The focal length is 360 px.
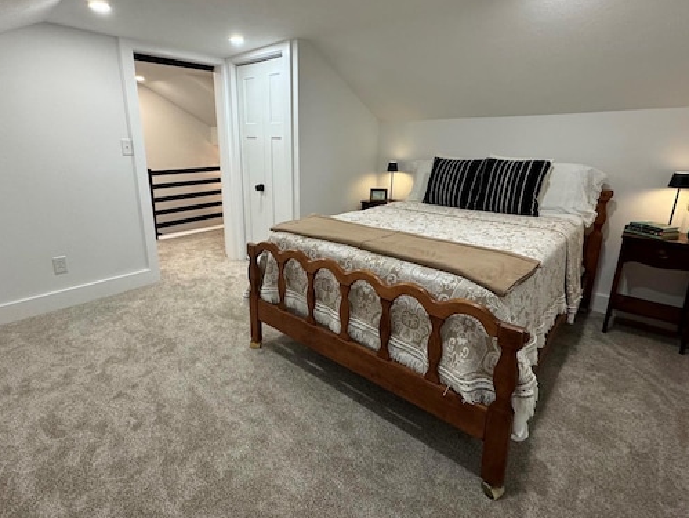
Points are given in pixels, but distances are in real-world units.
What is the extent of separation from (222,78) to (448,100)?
2.04m

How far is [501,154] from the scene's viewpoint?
3085 mm

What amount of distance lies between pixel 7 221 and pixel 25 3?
1.39 meters

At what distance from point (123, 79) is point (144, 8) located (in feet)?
2.58

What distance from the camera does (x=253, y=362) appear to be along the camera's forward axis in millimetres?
2065

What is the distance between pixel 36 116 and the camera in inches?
86.9

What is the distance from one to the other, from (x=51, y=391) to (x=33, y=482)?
0.58 metres

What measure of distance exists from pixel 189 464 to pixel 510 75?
3028 mm

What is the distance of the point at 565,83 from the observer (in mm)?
2523

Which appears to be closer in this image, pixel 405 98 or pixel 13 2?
pixel 13 2

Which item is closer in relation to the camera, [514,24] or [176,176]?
[514,24]

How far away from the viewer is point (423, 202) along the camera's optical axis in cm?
305

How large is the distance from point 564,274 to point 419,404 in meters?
1.23

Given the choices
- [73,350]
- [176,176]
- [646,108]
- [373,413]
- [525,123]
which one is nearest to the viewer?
[373,413]

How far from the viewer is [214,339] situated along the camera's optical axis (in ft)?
7.48

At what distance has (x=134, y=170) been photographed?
277 cm

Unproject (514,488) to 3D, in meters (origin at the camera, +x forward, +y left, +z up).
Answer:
(1.43, -0.61, -0.83)

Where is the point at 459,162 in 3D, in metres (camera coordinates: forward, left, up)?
(2.97, -0.92, 0.80)

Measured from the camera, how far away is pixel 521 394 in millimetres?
1299

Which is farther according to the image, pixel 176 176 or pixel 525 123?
pixel 176 176

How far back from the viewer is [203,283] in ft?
10.2

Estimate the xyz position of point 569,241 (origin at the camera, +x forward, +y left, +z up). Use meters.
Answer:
(2.16, -1.27, 0.11)

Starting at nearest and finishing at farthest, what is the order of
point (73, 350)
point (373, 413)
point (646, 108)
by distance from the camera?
point (373, 413)
point (73, 350)
point (646, 108)
